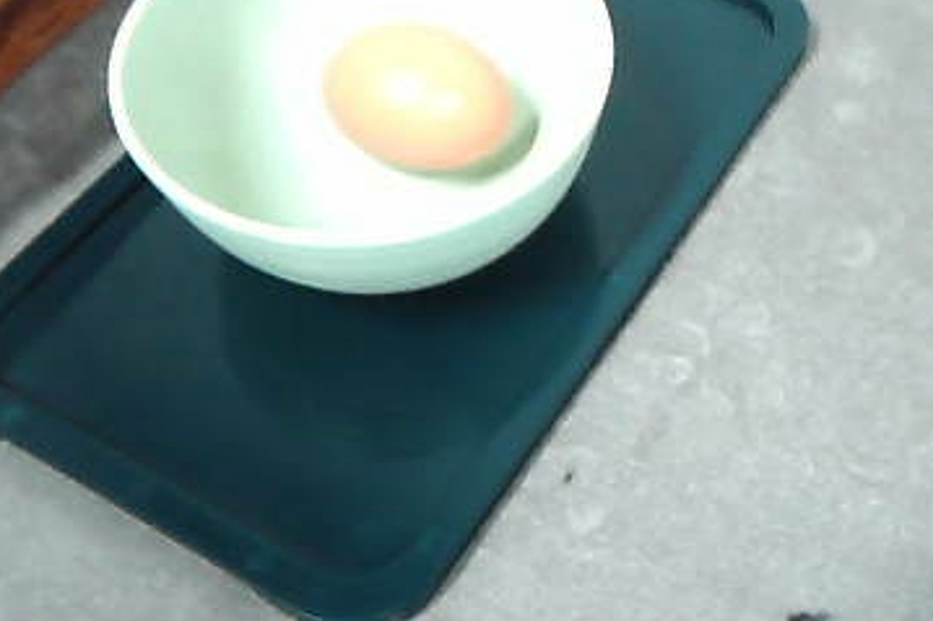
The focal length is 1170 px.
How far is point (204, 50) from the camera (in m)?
0.342
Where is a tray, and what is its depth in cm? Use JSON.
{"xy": [326, 443], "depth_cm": 32.5}
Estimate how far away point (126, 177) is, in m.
0.371
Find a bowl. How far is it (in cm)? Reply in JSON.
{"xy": [227, 40], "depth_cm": 34.8}
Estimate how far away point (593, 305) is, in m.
0.346
